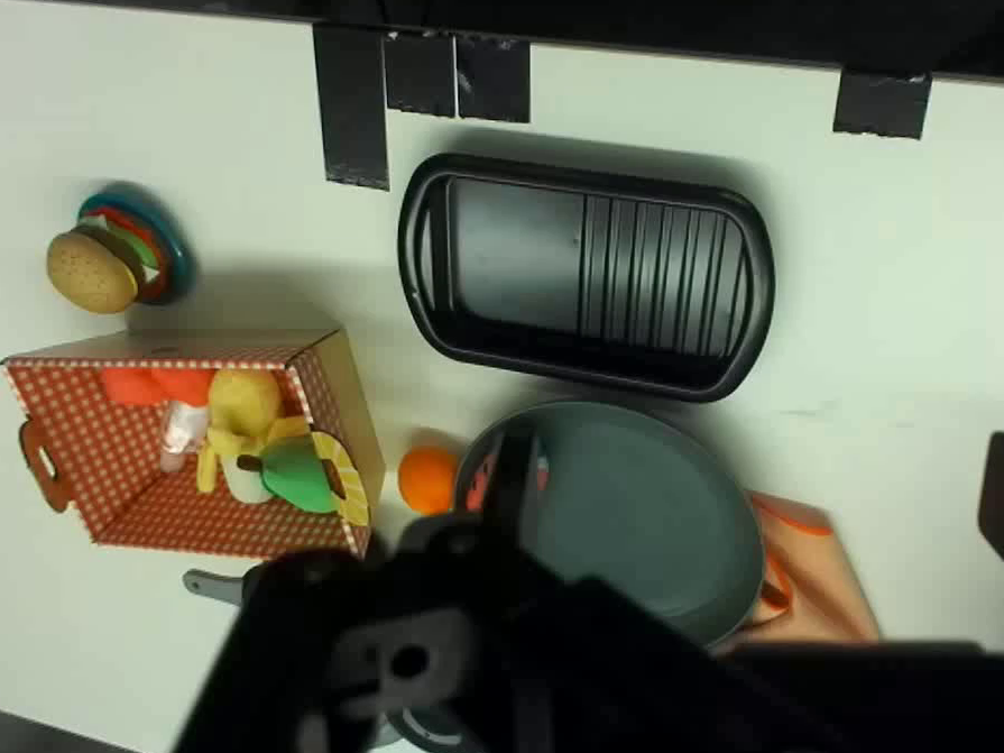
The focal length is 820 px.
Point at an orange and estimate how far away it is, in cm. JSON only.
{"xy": [426, 478], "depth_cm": 65.3}
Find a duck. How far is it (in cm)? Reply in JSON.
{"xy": [242, 404], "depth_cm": 64.1}
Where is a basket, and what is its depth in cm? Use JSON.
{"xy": [277, 529], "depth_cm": 69.7}
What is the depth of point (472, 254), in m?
0.59
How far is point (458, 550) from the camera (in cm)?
11.3
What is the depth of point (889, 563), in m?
0.63
